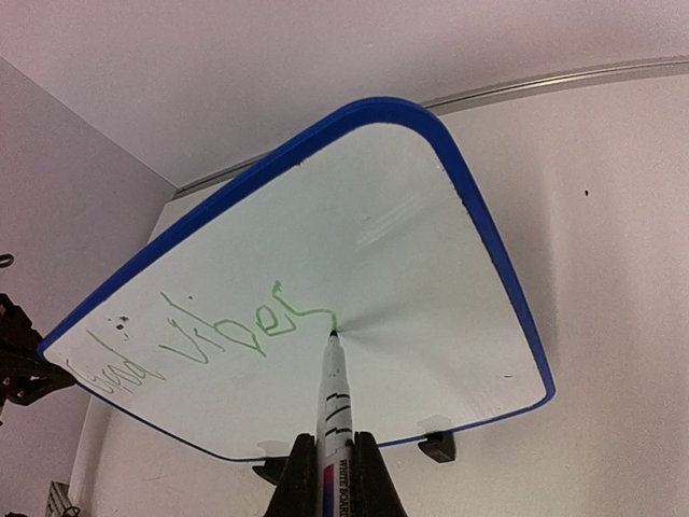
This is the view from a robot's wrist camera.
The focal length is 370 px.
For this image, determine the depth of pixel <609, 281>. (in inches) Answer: 8.7 inches
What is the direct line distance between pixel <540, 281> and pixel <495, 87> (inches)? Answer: 10.0 inches
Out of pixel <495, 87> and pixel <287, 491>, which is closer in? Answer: Pixel <287, 491>
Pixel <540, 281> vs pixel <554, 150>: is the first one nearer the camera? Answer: Yes
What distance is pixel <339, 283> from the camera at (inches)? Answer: 4.7 inches
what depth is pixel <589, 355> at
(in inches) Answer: 8.2 inches
